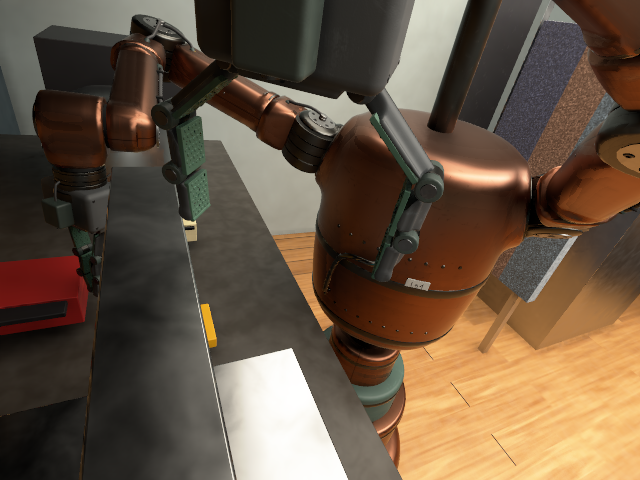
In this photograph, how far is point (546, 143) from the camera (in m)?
1.56

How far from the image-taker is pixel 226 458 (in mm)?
157

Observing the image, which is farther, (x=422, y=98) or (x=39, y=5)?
(x=422, y=98)

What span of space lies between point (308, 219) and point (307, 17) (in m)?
2.58

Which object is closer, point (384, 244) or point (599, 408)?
point (384, 244)

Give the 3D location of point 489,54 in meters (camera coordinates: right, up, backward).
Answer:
(1.153, 1.262, -2.376)

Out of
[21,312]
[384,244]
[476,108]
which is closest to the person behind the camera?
[384,244]

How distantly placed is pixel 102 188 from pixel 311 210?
7.187 ft

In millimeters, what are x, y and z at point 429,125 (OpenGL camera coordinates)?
(214, 224, -682)

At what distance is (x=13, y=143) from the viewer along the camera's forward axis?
118.9cm

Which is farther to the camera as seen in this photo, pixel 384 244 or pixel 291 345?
pixel 291 345

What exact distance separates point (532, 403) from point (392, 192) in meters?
1.78

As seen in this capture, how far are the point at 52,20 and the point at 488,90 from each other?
8.557ft

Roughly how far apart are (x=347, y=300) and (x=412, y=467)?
3.547 feet

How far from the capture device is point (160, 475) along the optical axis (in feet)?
0.48

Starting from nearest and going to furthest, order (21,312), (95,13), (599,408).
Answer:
(21,312), (95,13), (599,408)

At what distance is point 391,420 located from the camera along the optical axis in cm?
106.7

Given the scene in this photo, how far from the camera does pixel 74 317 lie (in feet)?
1.95

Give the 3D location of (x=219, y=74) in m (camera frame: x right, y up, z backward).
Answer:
(-0.056, 0.093, -0.195)

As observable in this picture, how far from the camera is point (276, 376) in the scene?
54.8 cm

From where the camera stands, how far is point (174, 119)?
217 millimetres

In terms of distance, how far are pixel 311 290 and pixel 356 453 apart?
1685mm

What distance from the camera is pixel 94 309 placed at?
2.198 feet
